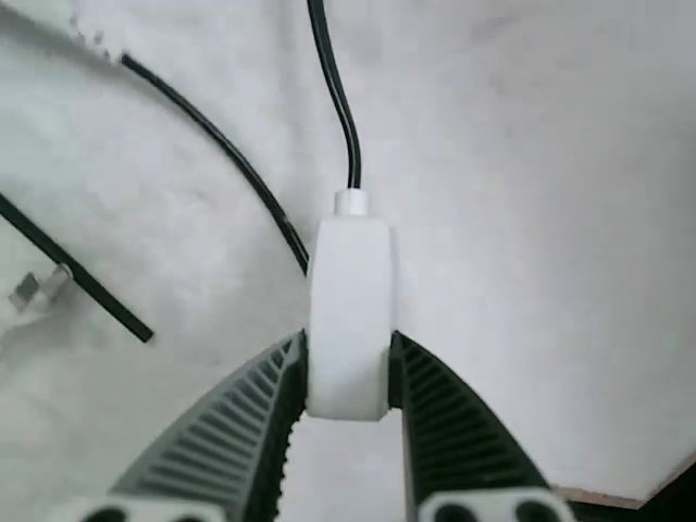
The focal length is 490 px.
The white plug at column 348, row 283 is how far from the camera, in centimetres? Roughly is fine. 12
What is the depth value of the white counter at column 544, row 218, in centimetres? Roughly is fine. 16
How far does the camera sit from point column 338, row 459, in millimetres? 206
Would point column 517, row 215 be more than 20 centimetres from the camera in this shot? No
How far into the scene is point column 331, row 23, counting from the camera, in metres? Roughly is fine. 0.14
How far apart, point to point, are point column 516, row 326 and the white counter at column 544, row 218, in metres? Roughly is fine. 0.04
